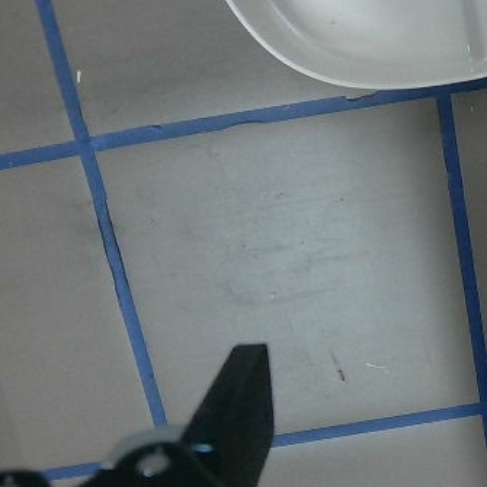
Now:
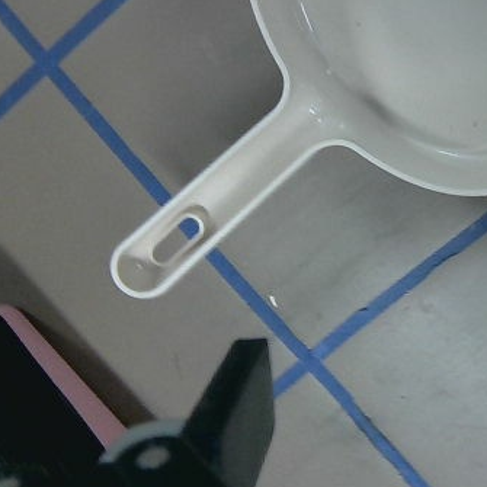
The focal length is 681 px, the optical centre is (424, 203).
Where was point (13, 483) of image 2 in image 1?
on the gripper
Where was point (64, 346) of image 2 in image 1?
out of view
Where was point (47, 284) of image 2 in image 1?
out of view
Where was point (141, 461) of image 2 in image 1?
on the gripper
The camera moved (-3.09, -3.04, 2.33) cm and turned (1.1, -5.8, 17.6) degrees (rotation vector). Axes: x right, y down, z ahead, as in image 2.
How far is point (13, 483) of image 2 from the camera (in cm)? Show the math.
Same point in image 1: it moves with the camera, so can't triangulate
Depth by eye ≈ 9.4 cm
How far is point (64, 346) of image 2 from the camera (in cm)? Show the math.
Same point in image 1: out of view, so can't triangulate
Depth by eye ≈ 45.2 cm
